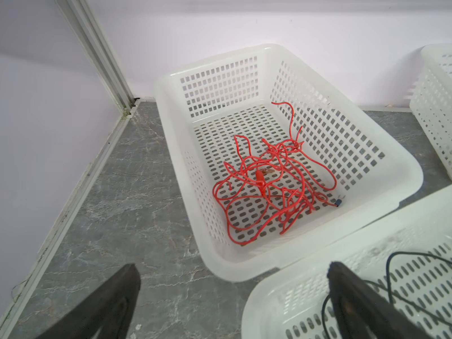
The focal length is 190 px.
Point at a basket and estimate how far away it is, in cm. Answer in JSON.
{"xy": [215, 98], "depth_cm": 40.8}
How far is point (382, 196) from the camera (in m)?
0.200
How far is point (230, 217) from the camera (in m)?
0.297
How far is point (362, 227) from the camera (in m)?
0.182
